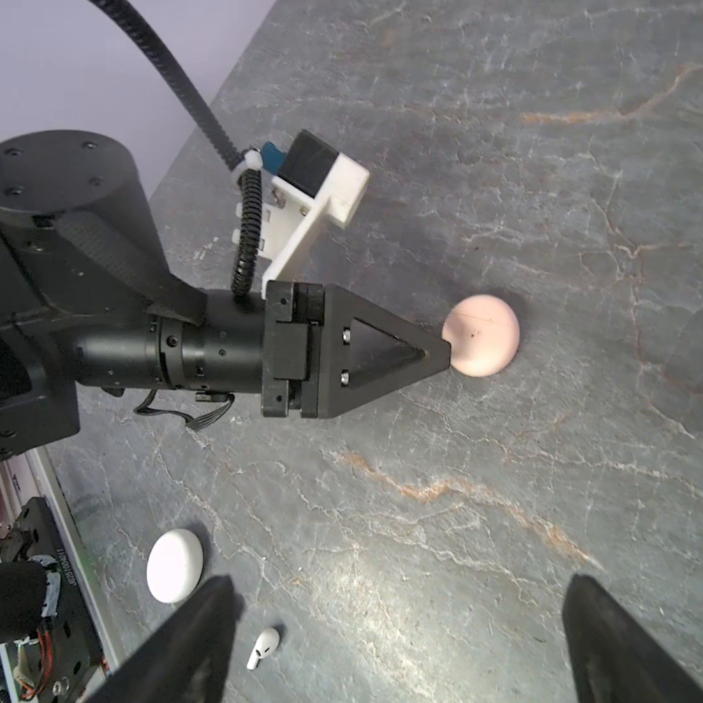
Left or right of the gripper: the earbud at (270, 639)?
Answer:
Left
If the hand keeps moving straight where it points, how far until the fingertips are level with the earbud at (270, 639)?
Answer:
~12 centimetres
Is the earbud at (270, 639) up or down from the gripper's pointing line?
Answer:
Down
